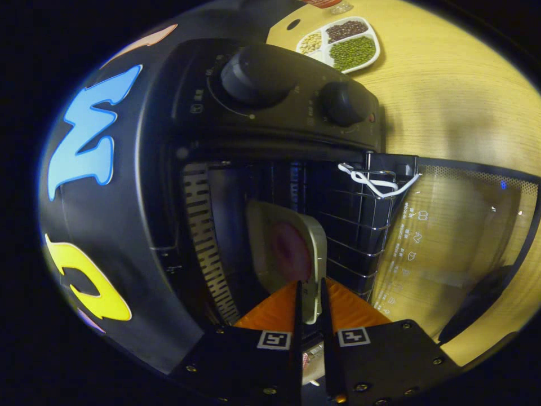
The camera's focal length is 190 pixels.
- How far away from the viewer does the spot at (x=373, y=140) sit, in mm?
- 131 millimetres
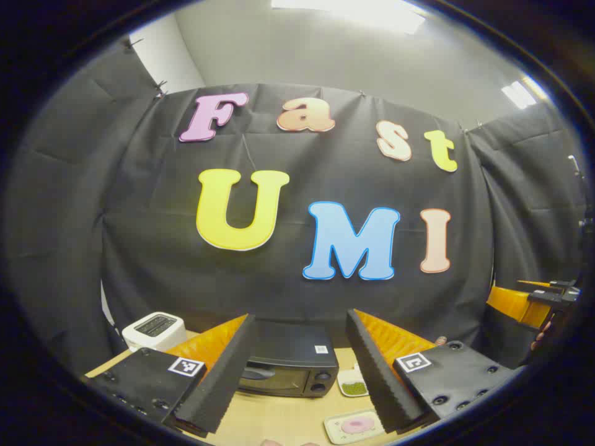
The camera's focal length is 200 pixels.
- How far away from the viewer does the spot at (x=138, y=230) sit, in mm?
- 637 millimetres
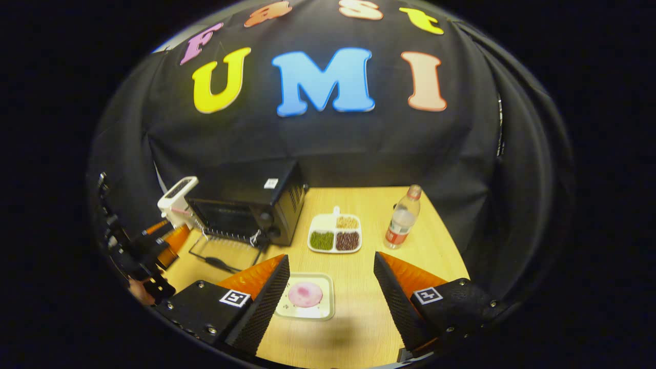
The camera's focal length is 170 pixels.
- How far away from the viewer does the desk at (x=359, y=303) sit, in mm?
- 283 millimetres
